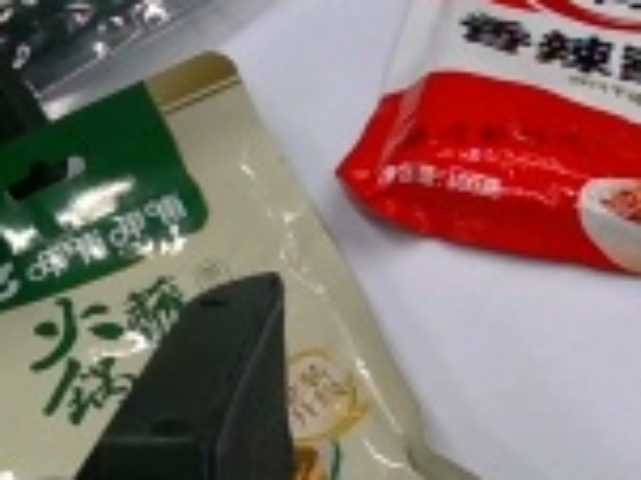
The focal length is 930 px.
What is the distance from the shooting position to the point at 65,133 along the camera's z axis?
27.0 centimetres

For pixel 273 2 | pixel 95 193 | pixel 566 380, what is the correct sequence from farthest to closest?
pixel 273 2 > pixel 95 193 > pixel 566 380

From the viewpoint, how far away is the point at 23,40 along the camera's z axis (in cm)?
31.6

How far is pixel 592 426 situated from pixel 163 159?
0.143 metres

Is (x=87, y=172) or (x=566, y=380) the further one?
(x=87, y=172)

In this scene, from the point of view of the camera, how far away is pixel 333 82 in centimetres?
32.5

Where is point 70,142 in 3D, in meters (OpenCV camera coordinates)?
(-0.070, -0.027, 0.270)

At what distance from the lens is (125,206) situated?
10.68 inches

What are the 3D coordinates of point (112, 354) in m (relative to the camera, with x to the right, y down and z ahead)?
(-0.054, 0.030, 0.248)

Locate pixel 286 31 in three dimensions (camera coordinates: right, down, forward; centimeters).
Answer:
(-1.1, -7.6, 34.6)

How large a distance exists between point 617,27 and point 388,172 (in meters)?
0.119

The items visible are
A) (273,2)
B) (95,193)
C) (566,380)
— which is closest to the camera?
(566,380)

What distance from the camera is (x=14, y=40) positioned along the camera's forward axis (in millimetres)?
315

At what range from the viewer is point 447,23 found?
326 millimetres

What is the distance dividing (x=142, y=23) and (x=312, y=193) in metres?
0.095

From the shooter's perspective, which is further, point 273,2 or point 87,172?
point 273,2

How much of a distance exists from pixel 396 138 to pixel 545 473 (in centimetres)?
11.2

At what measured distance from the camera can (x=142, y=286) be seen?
10.34 inches

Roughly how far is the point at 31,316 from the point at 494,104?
14.8 cm

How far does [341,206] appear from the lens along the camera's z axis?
0.286m

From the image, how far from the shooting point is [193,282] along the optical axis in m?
0.262

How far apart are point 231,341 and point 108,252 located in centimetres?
18.7
